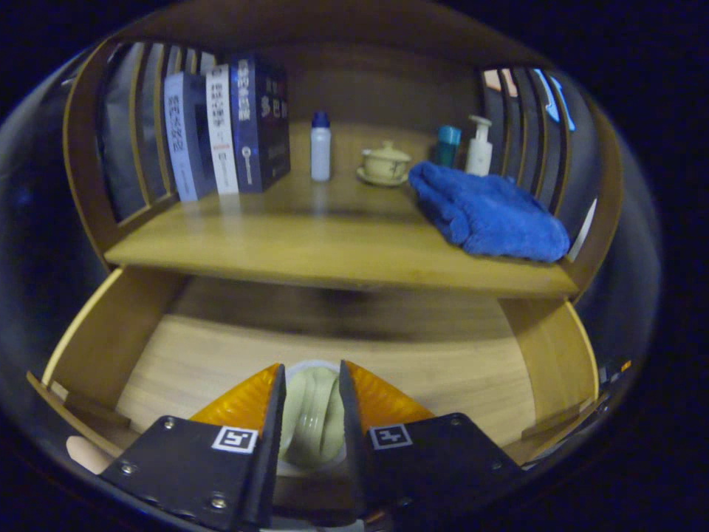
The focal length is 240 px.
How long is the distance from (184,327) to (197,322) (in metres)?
0.020

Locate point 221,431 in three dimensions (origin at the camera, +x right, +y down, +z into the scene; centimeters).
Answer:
(-4.3, 6.6, 5.4)

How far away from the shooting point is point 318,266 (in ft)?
0.591

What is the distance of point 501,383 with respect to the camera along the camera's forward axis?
212mm

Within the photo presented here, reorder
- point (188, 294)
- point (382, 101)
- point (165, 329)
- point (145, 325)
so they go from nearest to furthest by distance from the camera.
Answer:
point (145, 325), point (165, 329), point (188, 294), point (382, 101)

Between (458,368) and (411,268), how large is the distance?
0.153m

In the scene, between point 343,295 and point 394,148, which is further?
point 394,148

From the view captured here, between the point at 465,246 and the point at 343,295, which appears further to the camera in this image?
the point at 343,295

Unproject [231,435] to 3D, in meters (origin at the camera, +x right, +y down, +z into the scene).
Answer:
(-0.038, 0.066, 0.054)

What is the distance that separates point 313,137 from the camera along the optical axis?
12.64 inches

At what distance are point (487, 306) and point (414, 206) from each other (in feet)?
0.643

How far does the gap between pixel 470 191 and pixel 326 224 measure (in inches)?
6.18

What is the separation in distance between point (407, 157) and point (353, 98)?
183 mm

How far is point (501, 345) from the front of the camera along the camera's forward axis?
25.9cm

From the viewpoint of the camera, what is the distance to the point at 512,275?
0.652 feet

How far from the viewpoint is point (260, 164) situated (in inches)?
11.34

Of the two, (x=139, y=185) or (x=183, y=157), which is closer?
(x=139, y=185)

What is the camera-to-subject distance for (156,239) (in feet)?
0.632

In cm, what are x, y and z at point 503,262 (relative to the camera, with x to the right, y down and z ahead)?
(15.3, -0.6, 21.4)

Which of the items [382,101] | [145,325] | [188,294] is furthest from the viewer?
[382,101]

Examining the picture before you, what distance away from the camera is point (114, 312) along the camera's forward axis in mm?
150

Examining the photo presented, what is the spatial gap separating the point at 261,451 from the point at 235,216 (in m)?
0.257

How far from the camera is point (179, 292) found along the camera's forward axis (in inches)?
11.03
